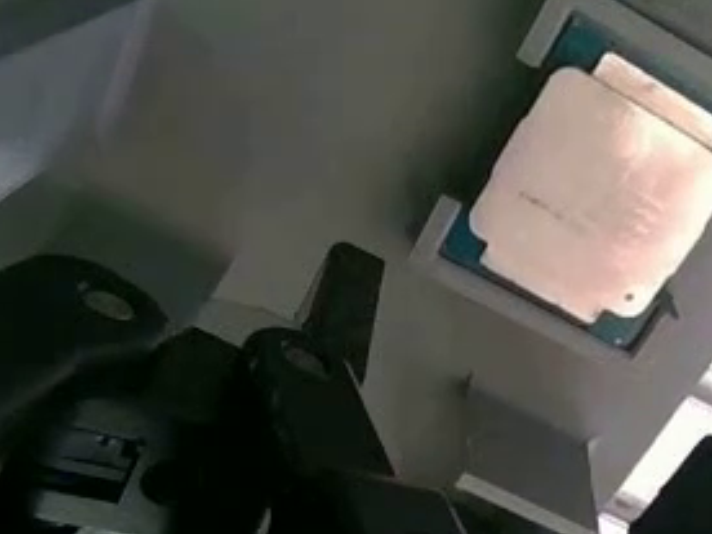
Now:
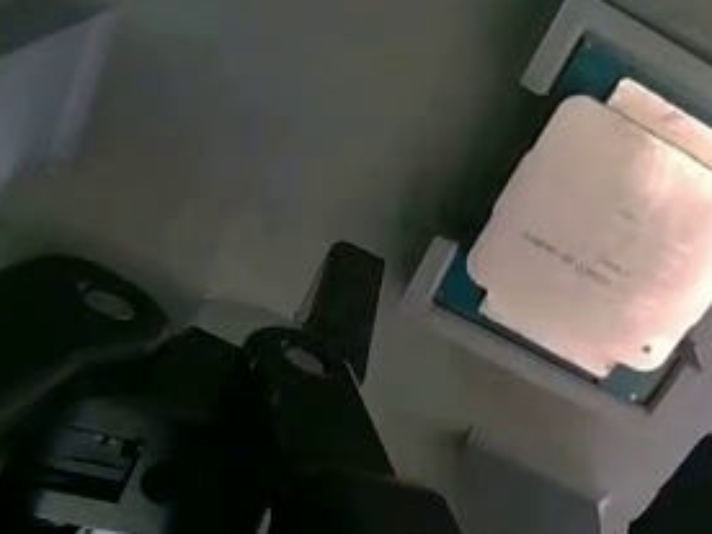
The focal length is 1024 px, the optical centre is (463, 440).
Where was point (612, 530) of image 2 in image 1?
[601, 473]
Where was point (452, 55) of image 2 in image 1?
[456, 33]
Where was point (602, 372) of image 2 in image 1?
[590, 319]
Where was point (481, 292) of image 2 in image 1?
[481, 245]
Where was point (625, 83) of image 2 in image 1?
[608, 57]
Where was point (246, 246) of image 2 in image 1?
[270, 206]
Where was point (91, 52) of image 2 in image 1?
[135, 30]
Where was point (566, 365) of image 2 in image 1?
[558, 311]
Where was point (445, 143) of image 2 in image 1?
[449, 112]
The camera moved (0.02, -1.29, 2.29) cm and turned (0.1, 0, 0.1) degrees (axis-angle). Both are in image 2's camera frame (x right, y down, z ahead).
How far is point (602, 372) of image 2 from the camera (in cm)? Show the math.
In image 1: (590, 319)
Lens distortion: small
Without the rotation = (590, 319) rotated by (-0.1, 0, -0.1) degrees = (590, 321)
Disparity in y = 321 - 372 = -51 px
Pixels from centre = 321 - 440 = -119 px
Depth = (focal length * move down - pixels from centre * move ahead) / disparity = (1024 * (-1.29) - (-119) * 2.29) / (-51) = (-1320.96 - (-272.51)) / (-51) = -1048.45 / (-51) = 20.6 cm
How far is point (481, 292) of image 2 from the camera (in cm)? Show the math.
In image 1: (481, 245)
Lens distortion: small
Without the rotation = (481, 245) rotated by (-0.1, 0, -0.1) degrees = (481, 247)
Disparity in y = 247 - 292 = -45 px
Pixels from centre = 247 - 440 = -193 px
Depth = (focal length * move down - pixels from centre * move ahead) / disparity = (1024 * (-1.29) - (-193) * 2.29) / (-45) = (-1320.96 - (-441.97)) / (-45) = -878.99 / (-45) = 19.5 cm
